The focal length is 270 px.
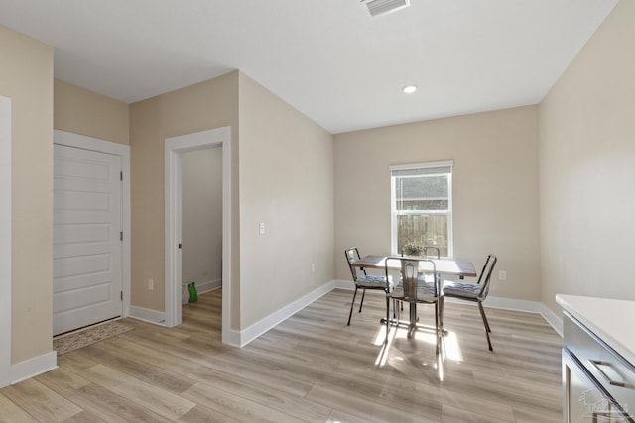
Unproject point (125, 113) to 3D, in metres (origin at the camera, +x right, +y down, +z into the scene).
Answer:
(-2.43, -1.25, 3.41)

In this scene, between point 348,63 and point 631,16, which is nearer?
point 631,16

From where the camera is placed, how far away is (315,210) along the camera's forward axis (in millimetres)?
4215

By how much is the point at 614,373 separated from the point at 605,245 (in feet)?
5.91

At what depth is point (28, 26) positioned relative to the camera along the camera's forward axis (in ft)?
6.73

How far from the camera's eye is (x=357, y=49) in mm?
2344

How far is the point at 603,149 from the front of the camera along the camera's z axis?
82.3 inches

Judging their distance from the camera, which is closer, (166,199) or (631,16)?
(631,16)

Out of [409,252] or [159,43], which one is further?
[409,252]

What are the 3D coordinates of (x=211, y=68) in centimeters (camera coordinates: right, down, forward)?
(-104, -141, 266)

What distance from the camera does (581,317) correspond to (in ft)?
3.32

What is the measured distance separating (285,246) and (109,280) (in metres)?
2.14

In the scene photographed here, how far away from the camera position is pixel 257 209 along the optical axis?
2.91m

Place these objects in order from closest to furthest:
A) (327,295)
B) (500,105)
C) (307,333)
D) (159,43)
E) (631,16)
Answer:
(631,16) < (159,43) < (307,333) < (500,105) < (327,295)

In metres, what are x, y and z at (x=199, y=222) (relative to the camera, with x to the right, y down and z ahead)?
(-2.01, 0.19, 4.61)

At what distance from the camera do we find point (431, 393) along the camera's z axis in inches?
75.6

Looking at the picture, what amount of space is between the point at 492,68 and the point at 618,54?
3.05ft

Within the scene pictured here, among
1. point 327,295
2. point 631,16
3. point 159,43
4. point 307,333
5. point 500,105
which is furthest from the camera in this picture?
point 327,295

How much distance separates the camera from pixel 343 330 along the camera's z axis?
9.82 ft

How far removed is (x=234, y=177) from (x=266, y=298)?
1.39m

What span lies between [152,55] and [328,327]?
3251 mm

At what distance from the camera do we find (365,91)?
10.4ft

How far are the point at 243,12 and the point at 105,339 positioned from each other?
3286 mm
